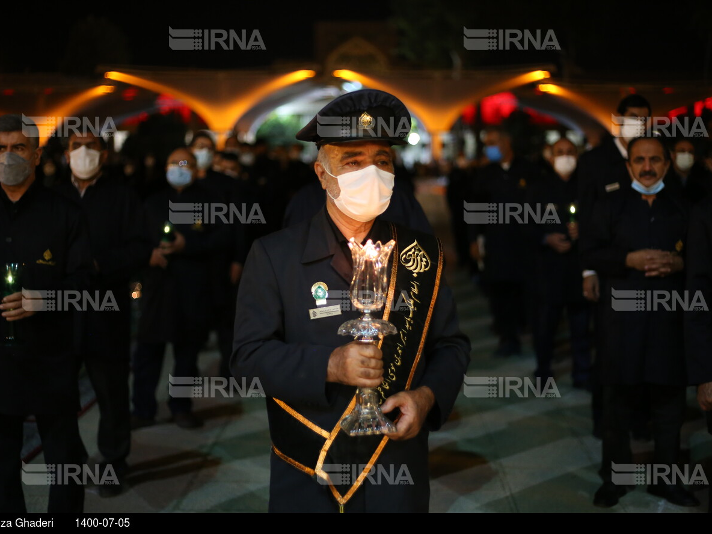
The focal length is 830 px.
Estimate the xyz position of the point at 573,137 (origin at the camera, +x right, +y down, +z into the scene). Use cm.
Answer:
(1575, -939, 6006)

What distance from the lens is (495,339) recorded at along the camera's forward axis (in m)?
10.5

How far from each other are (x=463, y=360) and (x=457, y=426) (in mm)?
4285

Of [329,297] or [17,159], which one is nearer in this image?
[329,297]

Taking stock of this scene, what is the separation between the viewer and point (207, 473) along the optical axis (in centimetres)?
590

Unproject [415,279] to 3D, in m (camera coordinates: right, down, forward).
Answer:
(0.21, 0.05, 2.89)

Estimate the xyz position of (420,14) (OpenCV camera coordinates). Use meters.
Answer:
(4.37, -17.26, 56.61)

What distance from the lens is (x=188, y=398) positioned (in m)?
7.11

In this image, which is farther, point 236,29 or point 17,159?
point 236,29

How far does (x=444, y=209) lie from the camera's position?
101ft

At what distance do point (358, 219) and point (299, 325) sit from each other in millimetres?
428

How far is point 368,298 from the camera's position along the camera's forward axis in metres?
2.54

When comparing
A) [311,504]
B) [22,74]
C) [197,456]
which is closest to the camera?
[311,504]

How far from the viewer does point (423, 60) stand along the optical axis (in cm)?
6051

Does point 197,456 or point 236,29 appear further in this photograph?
point 236,29

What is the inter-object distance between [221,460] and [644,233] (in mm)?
3407

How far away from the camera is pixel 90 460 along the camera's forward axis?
6153 mm

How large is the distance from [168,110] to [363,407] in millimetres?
32697

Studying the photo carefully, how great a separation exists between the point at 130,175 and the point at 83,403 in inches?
220

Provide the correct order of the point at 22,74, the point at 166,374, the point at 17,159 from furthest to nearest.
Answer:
the point at 22,74
the point at 166,374
the point at 17,159

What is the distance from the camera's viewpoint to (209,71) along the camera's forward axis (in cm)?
3135

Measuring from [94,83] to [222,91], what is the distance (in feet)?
37.4

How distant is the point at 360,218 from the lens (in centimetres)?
289
